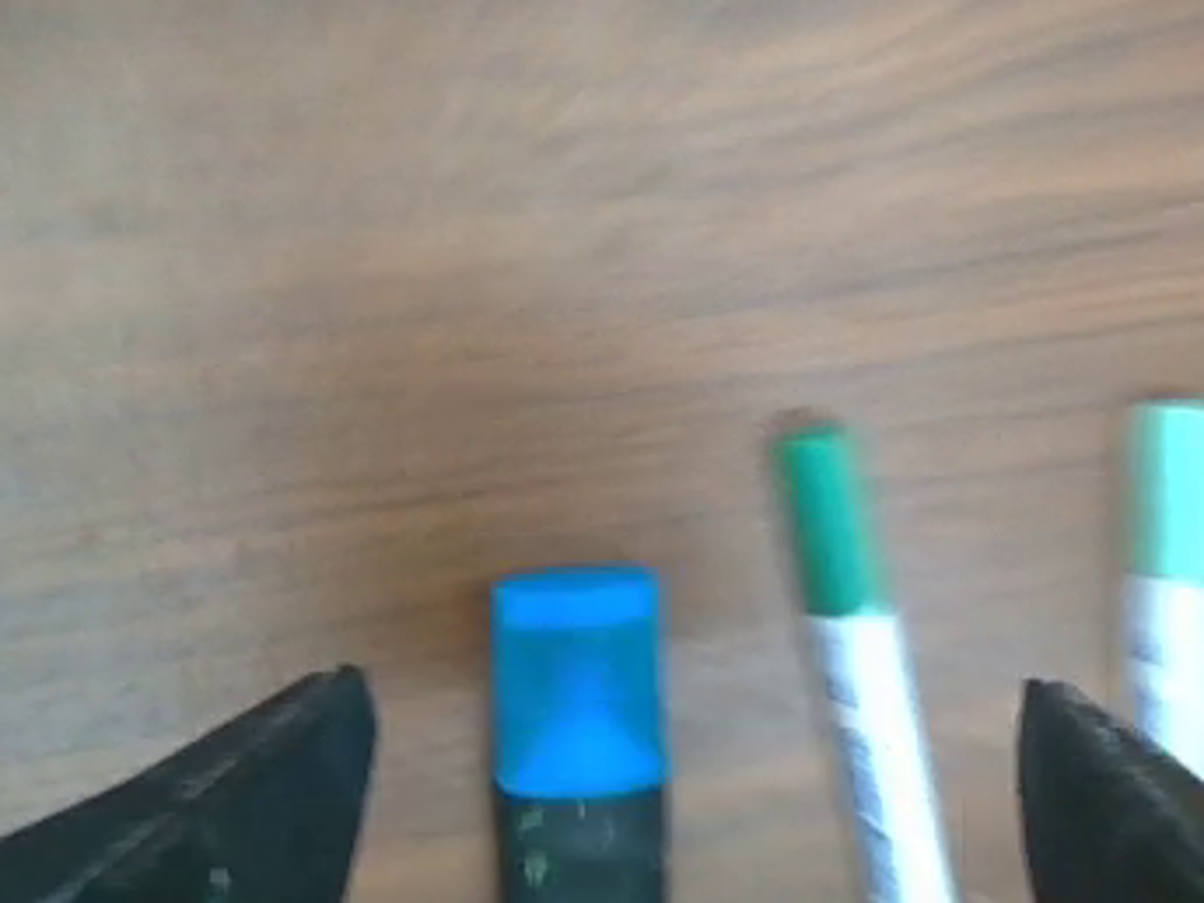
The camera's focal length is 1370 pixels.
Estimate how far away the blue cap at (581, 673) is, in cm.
21.0
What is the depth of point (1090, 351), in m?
0.235
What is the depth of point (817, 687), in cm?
23.2
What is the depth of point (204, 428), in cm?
20.5
